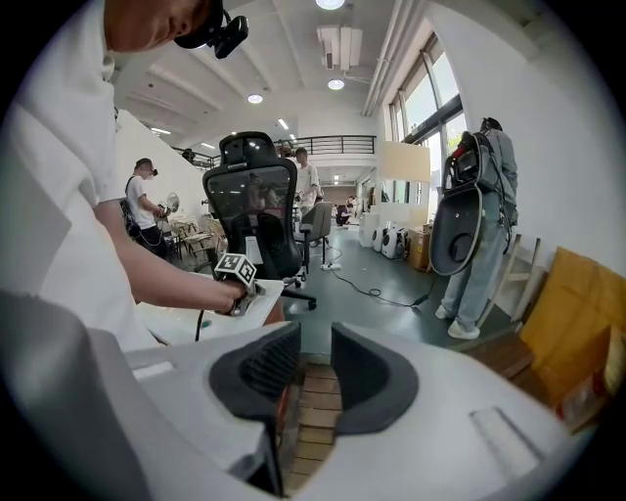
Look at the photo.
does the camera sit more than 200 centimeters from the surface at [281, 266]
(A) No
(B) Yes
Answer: (A) No
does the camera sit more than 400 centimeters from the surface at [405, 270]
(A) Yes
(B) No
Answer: (B) No
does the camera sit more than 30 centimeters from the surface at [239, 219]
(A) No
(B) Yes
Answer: (B) Yes
